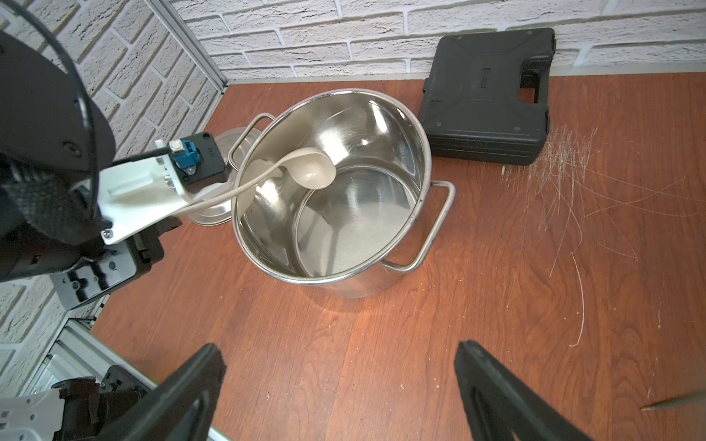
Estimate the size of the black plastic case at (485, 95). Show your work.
True size ~ 23.1 cm
Edge pixels: (481, 160), (490, 32)
Size in the image = sqrt((490 - 481)**2 + (160 - 32)**2) = 128 px
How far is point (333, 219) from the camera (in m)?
0.466
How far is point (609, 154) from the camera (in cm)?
37.8
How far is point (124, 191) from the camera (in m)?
0.174
